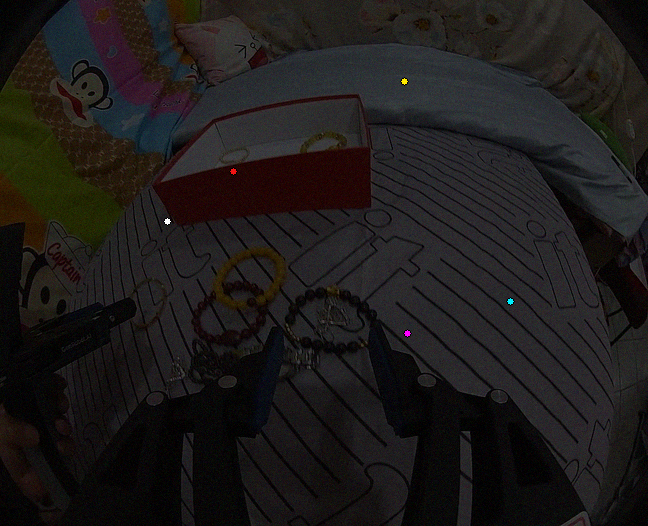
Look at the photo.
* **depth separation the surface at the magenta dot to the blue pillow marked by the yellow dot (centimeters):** 25
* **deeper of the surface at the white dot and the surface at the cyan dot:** surface at the white dot
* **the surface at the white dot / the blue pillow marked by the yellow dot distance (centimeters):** 53
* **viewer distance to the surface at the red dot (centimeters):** 20
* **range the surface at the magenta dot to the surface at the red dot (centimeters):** 19
